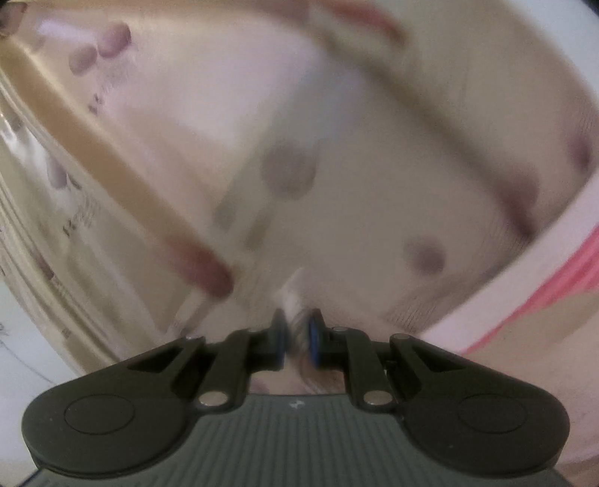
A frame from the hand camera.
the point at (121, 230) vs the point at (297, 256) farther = point at (121, 230)
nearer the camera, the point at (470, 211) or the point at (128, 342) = point at (470, 211)
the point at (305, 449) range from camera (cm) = 4.3
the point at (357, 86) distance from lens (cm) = 28.1
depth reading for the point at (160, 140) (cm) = 36.5
